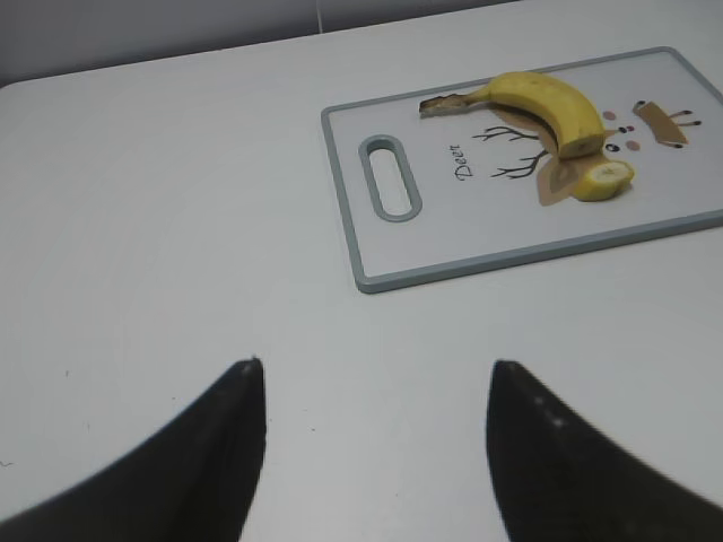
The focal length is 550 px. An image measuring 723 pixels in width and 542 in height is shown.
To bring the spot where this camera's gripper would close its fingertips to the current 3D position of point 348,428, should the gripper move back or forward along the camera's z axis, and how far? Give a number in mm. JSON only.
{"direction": "forward", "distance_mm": 230}

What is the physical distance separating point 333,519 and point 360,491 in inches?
0.84

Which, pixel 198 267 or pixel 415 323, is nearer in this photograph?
pixel 415 323

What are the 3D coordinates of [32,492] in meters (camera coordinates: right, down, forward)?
(-0.204, 0.147, 0.343)

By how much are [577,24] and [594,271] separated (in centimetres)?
34.1

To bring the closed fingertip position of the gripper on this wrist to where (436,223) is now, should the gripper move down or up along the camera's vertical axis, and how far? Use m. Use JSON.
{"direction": "up", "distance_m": 0.057}

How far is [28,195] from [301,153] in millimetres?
255

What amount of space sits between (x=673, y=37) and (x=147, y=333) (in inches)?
22.90

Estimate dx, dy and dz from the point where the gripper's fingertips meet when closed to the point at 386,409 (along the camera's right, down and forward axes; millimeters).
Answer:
(12, 67, 235)

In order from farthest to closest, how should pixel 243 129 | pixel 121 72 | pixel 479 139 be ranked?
pixel 121 72, pixel 243 129, pixel 479 139

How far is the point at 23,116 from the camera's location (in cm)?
60.1

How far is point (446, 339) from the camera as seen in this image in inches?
15.10

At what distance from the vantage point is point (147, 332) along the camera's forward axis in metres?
0.410

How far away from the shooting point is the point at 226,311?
0.415 m

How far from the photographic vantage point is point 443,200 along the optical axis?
460 millimetres

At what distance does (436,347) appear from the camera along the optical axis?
1.248 ft

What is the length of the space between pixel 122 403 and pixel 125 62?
453 mm

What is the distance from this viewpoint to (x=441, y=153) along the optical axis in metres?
0.496

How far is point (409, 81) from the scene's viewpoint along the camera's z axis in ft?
1.889

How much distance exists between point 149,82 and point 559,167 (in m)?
0.446

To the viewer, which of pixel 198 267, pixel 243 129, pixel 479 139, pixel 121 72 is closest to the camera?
pixel 198 267

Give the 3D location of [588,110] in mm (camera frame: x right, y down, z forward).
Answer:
(187, -120, 469)

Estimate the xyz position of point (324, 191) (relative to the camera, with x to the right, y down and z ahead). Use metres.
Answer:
(-0.035, -0.054, 0.486)

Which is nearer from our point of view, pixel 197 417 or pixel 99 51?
pixel 197 417

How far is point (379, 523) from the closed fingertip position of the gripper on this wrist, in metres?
0.227

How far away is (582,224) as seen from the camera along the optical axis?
0.429m

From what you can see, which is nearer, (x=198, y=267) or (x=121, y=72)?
(x=198, y=267)
